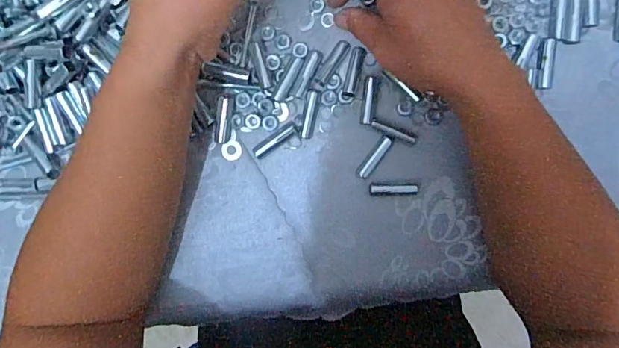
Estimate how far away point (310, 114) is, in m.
0.362
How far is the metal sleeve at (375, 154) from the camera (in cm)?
36.5
